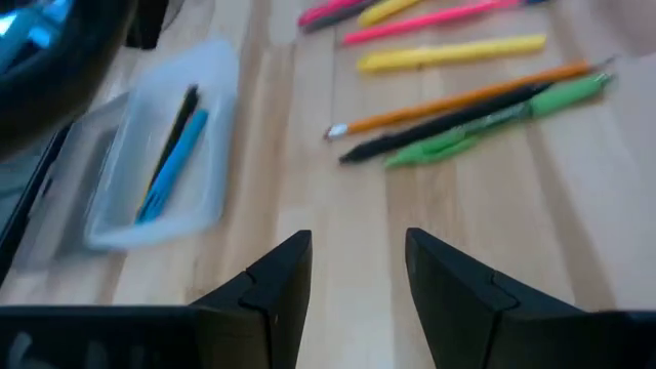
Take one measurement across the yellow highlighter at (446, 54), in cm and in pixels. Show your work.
True size ≈ 13.8 cm
Edge pixels: (357, 64), (545, 43)
Apparent size = sqrt((545 - 357)^2 + (64 - 43)^2) = 189 px
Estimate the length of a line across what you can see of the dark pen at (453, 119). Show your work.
True size ≈ 14.8 cm
Edge pixels: (339, 160), (553, 84)
Apparent size = sqrt((553 - 339)^2 + (160 - 84)^2) = 227 px
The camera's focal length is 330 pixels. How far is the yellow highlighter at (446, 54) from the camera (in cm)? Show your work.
Depth = focal length * true size / apparent size = 330 * 13.8 / 189 = 24.1 cm
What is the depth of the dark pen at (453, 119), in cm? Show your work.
Depth = focal length * true size / apparent size = 330 * 14.8 / 227 = 21.5 cm
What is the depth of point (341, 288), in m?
0.212
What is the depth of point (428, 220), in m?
0.206
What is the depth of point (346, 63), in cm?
30.4
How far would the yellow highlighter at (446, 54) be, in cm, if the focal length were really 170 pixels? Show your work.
Depth = focal length * true size / apparent size = 170 * 13.8 / 189 = 12.4 cm
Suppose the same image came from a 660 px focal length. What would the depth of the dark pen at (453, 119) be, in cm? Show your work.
Depth = focal length * true size / apparent size = 660 * 14.8 / 227 = 43.0 cm
